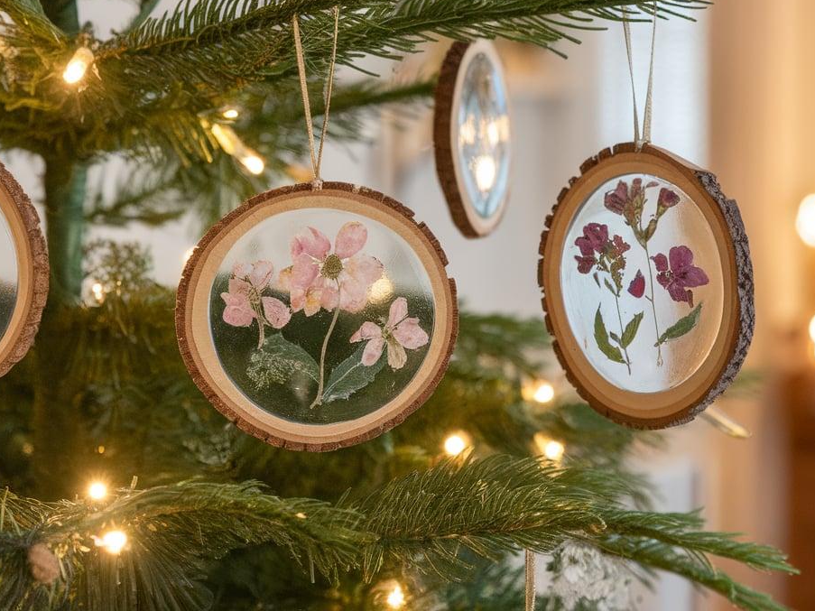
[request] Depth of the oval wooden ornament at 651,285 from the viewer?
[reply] 43.3 centimetres
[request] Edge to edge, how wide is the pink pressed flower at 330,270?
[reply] 2.8 centimetres
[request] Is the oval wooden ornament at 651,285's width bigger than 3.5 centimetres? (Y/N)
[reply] Y
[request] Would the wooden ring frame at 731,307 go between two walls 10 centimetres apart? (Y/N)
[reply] Y
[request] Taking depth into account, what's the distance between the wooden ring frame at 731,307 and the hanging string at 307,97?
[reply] 13.5 centimetres
